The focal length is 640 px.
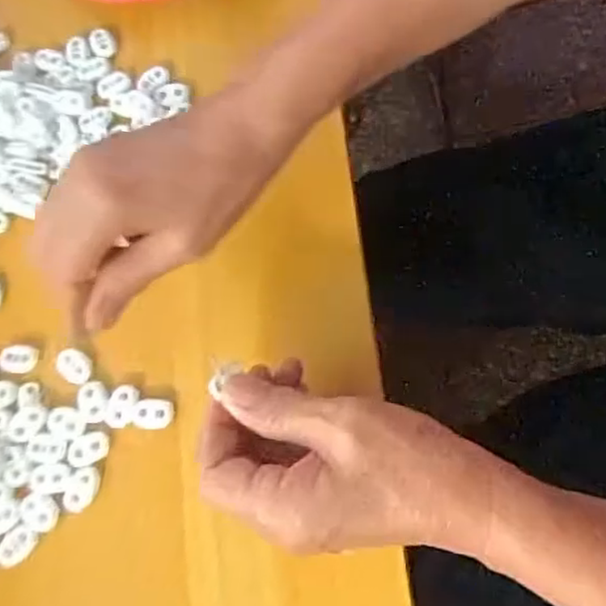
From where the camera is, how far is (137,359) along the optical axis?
1.296 ft

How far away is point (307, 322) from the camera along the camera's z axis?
14.87 inches

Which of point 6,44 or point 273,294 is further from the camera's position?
point 6,44

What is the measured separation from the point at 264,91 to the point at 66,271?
0.119 metres

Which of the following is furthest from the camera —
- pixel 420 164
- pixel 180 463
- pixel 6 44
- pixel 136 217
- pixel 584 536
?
pixel 420 164

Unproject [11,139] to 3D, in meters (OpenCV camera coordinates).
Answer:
(-0.180, -0.106, 0.425)

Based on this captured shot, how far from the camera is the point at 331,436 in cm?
27.8

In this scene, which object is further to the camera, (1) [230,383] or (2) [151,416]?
(2) [151,416]

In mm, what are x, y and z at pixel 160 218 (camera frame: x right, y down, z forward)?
(-61, -39, 294)

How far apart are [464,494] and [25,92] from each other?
1.201ft

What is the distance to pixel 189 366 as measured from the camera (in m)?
0.390

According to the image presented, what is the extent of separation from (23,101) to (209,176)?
208 mm

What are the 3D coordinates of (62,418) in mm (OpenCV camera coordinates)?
(-128, 60, 393)

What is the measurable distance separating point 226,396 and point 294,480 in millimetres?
51

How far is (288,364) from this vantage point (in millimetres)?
334

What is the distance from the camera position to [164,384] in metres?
0.390

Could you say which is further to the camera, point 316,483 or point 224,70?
point 224,70

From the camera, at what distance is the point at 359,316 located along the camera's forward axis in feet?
1.217

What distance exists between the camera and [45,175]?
42.5cm

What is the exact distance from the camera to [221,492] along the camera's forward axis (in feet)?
0.941

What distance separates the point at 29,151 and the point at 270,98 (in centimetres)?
20.2

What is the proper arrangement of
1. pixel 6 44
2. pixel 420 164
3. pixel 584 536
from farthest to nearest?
pixel 420 164 → pixel 6 44 → pixel 584 536

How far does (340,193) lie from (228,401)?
5.23 inches
